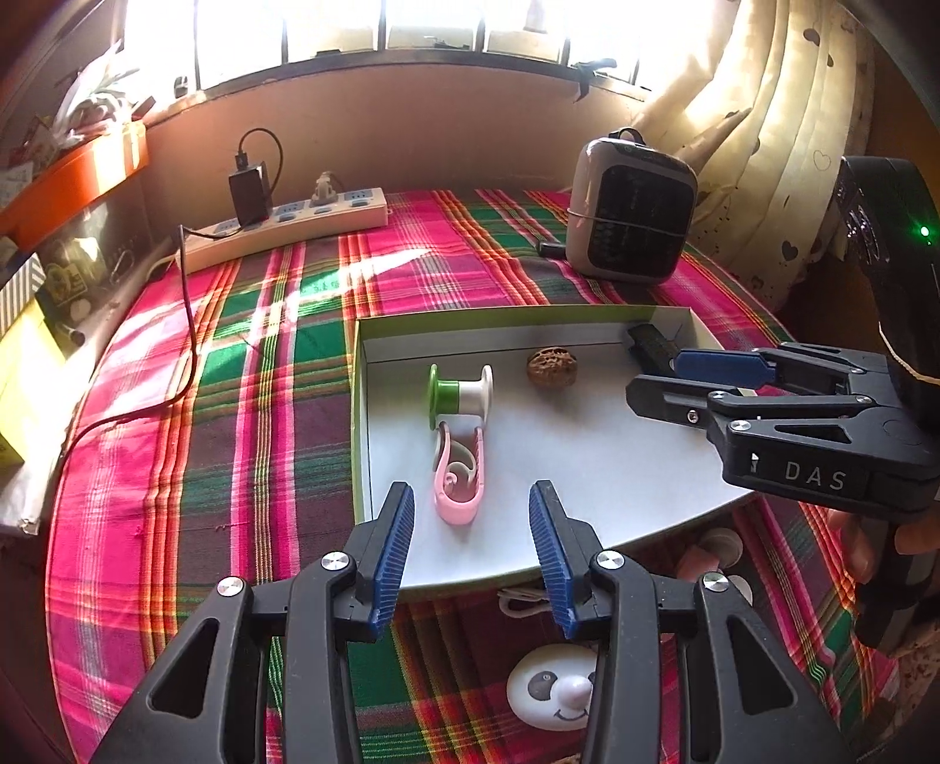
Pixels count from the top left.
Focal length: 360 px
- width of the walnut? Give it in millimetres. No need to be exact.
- The real-world width of the walnut is close to 29 mm.
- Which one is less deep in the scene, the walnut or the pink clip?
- For the walnut versus the pink clip, closer to the camera is the pink clip.
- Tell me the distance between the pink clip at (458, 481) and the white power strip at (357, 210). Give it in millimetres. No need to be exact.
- The real-world distance between the pink clip at (458, 481) and the white power strip at (357, 210) is approximately 314 mm.
